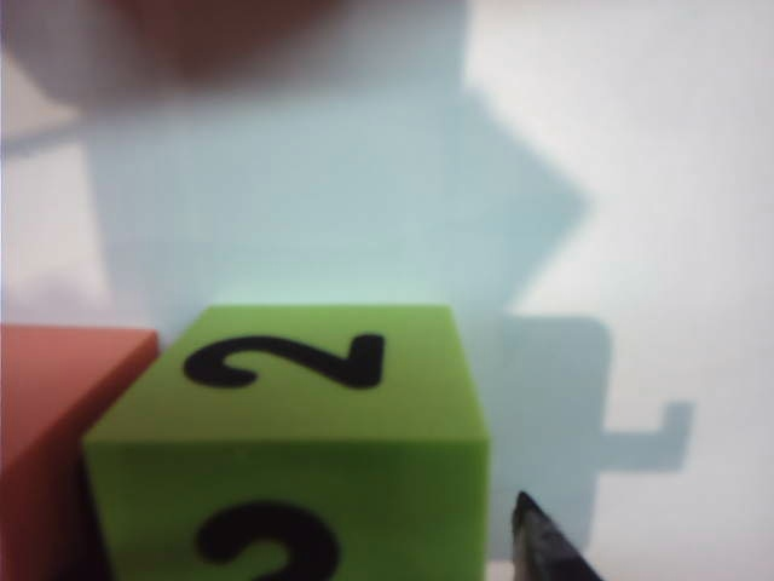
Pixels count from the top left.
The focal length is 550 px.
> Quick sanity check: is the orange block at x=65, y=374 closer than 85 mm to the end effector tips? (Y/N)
Y
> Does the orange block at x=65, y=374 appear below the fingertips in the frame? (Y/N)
N
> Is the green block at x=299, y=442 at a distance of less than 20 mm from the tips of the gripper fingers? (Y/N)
N
